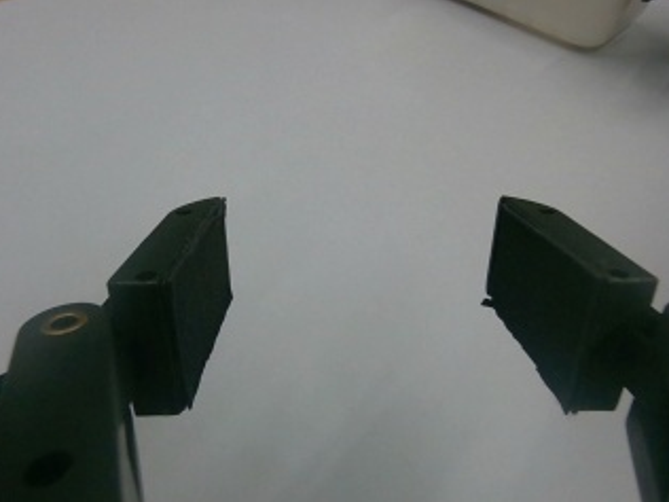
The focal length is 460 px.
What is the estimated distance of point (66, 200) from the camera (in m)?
0.215

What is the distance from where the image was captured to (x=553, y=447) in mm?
163

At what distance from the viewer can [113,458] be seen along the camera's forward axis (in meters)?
0.050

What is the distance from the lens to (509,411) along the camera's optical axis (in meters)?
0.170

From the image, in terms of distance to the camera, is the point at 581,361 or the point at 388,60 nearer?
the point at 581,361

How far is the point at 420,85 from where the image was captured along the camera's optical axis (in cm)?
32.3

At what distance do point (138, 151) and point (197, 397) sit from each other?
0.480 feet

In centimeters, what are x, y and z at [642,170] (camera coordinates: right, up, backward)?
(19.1, 5.0, -28.4)

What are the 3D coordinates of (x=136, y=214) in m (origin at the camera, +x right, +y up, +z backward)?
(-0.093, 0.017, -0.214)

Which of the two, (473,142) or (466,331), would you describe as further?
(473,142)

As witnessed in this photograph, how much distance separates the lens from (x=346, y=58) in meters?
0.340

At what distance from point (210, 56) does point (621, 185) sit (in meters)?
0.279

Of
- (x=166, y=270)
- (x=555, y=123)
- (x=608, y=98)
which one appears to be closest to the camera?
(x=166, y=270)

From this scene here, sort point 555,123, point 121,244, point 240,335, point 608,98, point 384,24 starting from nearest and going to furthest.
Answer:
point 240,335, point 121,244, point 555,123, point 608,98, point 384,24

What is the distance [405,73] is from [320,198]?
152 millimetres

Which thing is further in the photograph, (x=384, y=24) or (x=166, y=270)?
(x=384, y=24)

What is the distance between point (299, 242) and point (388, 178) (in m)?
0.069

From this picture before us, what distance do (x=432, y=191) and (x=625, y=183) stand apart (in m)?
0.123

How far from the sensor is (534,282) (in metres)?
0.091

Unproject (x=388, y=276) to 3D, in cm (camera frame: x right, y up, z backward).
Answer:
(2.4, -1.1, -20.7)

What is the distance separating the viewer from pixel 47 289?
0.183 m

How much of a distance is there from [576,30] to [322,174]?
0.919 feet

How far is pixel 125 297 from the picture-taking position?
0.074 metres
